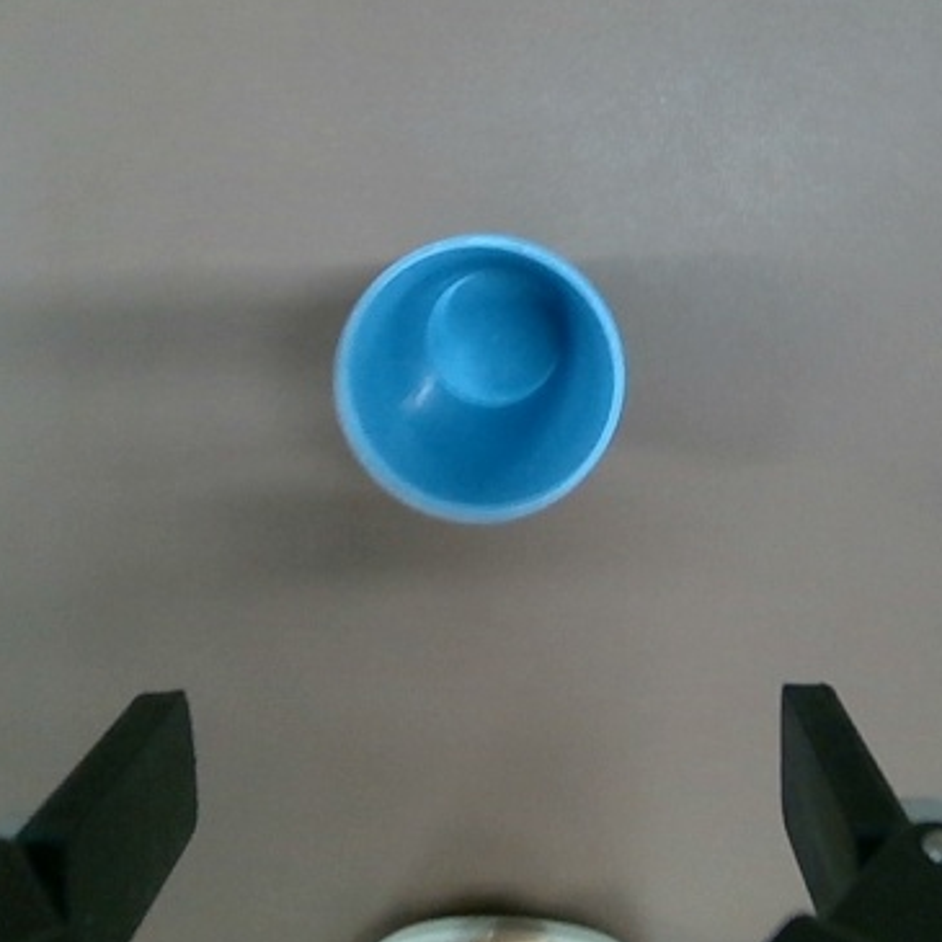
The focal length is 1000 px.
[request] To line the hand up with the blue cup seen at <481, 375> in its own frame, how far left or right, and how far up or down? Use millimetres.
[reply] left 15 millimetres, up 20 millimetres
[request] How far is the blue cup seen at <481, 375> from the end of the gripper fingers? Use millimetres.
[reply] 231 millimetres
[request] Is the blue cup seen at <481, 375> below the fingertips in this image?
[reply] no
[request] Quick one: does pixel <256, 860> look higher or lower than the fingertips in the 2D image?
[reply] lower
